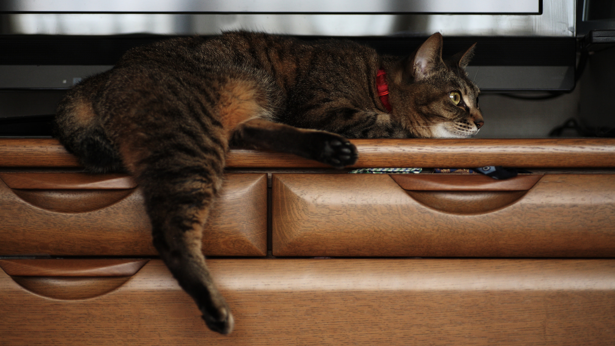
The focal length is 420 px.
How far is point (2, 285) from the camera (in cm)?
40.5
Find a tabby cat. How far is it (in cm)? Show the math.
Position in the image: (249, 109)
Opposite edges: (80, 158), (465, 75)
Size in pixels = sqrt((465 - 80)^2 + (158 - 75)^2) = 394 px
Actual size ≈ 40.7 cm
Depth = focal length * actual size / size in pixels = 420 * 40.7 / 394 = 43.4 cm
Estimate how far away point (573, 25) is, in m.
0.58
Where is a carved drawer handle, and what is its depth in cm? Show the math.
Position in the image: (465, 182)
Opposite edges: (391, 177), (536, 182)
Size in pixels = sqrt((536 - 391)^2 + (182 - 177)^2) = 145 px
Actual size ≈ 14.0 cm
Depth = focal length * actual size / size in pixels = 420 * 14.0 / 145 = 40.6 cm
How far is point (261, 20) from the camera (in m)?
0.59
